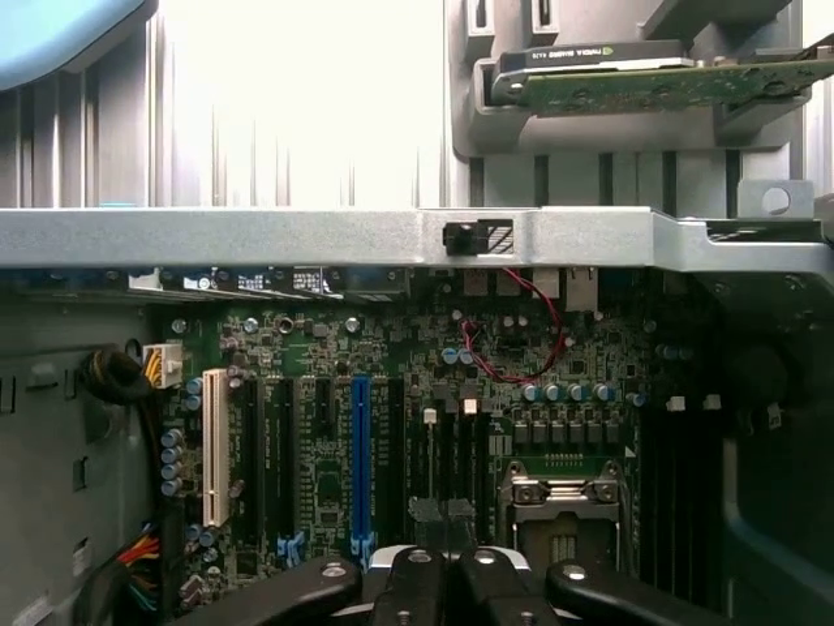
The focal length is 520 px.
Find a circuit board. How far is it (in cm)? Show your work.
Location: (372, 436)
Edge pixels: (179, 455), (641, 406)
Size in pixels = √((641 - 179)² + (455 - 406)²) = 465 px
Physical size ≈ 27.1 cm
Depth = focal length · physical size / size in pixels = 520 · 27.1 / 465 = 30.3 cm
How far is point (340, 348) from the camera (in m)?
0.299
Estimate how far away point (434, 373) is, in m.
0.298
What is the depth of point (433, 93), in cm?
30.9
